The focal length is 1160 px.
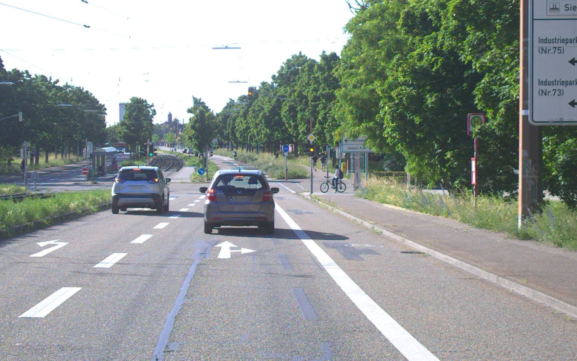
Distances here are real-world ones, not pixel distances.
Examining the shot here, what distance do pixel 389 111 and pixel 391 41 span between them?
305 centimetres

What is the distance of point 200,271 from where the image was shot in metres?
16.7

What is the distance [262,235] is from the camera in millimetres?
26310

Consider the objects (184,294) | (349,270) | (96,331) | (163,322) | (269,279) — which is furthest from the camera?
(349,270)

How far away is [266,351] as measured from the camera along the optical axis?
9.50 meters

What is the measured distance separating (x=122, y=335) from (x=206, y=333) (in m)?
0.75

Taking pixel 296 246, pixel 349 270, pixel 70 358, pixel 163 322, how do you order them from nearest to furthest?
pixel 70 358
pixel 163 322
pixel 349 270
pixel 296 246

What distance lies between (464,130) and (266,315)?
26.3 m

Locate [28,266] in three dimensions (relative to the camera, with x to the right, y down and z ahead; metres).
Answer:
(-3.85, 1.27, 17.08)

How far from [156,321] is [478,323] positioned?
3.20m

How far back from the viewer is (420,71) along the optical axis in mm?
38354

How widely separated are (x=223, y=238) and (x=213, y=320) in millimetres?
13523

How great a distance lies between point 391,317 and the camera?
467 inches

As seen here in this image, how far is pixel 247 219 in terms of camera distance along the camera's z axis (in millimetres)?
26248

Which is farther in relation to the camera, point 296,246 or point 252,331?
point 296,246

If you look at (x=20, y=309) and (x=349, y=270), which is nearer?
(x=20, y=309)

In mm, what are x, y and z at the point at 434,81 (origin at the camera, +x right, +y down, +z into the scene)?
(4760, -3212, 37846)

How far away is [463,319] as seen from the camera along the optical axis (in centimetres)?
1182

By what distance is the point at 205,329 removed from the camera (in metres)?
10.7

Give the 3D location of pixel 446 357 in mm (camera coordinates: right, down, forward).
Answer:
(1284, 1424, 9392)

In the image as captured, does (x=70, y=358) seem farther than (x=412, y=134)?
No

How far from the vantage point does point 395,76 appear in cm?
4399

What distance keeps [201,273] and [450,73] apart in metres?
23.2
